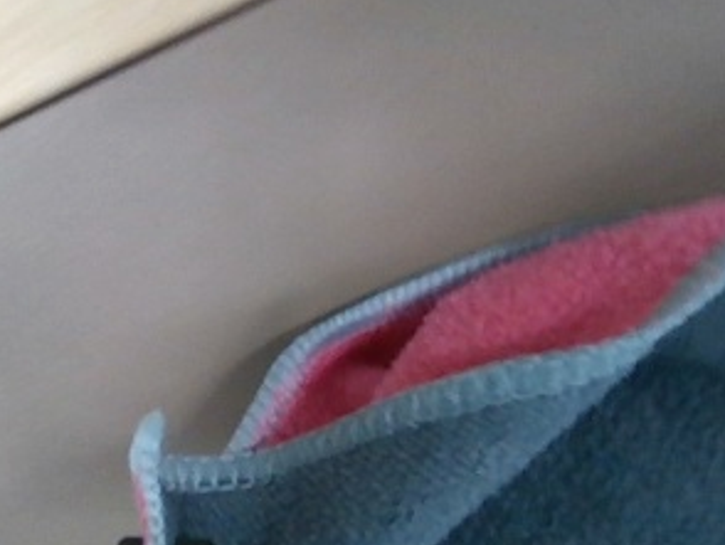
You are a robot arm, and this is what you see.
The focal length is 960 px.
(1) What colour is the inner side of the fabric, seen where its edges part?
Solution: It is a pinkish red.
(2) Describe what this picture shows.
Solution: A blurry close-up shows a folded blue-grey cloth with a pinkish-red inner side and stitched edges, against a plain greyish-brown surface with a light wood-coloured strip in the top left corner.
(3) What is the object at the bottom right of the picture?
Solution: A folded cloth
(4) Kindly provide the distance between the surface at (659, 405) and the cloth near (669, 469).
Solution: 1.2 cm
